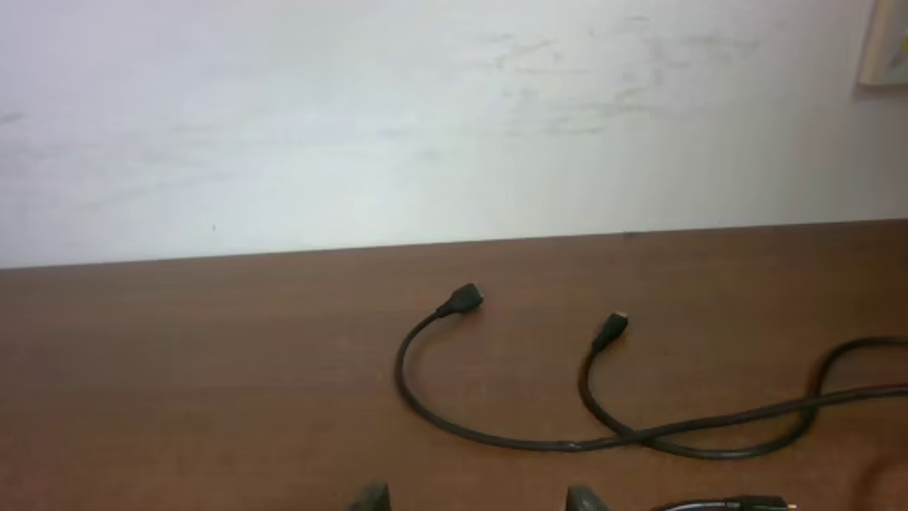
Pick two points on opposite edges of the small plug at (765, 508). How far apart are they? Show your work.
True span ~ 3.5 cm
Edge pixels: (729, 508), (797, 508)
Span in the image = 797 - 729 = 68 px
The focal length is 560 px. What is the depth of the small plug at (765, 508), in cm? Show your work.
Distance from the camera = focal length * true span / span in the image = 560 * 3.5 / 68 = 28.8 cm
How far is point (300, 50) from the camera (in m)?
0.536
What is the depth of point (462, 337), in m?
0.457
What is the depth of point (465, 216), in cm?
61.5
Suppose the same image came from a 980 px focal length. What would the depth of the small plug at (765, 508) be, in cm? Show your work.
Distance from the camera = focal length * true span / span in the image = 980 * 3.5 / 68 = 50.4 cm
